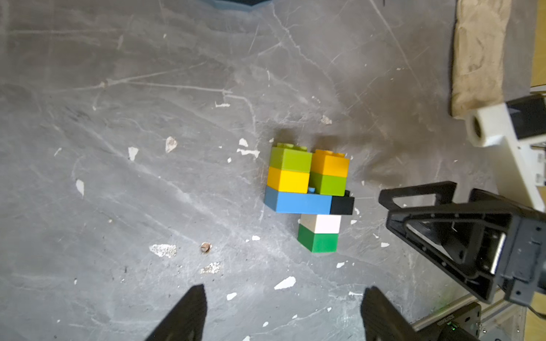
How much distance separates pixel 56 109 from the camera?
185 millimetres

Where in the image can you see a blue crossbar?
(298,202)

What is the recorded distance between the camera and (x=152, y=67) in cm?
20.6

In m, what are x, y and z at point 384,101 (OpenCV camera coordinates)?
(0.147, -0.085, 0.316)

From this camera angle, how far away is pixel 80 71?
18.8cm

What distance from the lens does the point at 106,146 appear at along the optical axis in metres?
0.200

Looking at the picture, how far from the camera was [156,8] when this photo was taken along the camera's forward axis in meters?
0.202

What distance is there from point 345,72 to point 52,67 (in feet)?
0.886

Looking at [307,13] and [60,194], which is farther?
[307,13]

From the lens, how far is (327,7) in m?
0.266

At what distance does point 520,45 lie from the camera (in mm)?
435

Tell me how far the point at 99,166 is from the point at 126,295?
0.107m

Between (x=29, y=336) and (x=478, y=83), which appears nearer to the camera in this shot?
(x=29, y=336)

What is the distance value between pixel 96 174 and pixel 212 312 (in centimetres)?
16.3

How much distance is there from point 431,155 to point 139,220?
392 millimetres

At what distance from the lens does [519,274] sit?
164 millimetres

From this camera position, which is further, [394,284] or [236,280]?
[394,284]

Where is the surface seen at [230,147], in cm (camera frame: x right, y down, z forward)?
(-4.0, -2.1, 24.1)
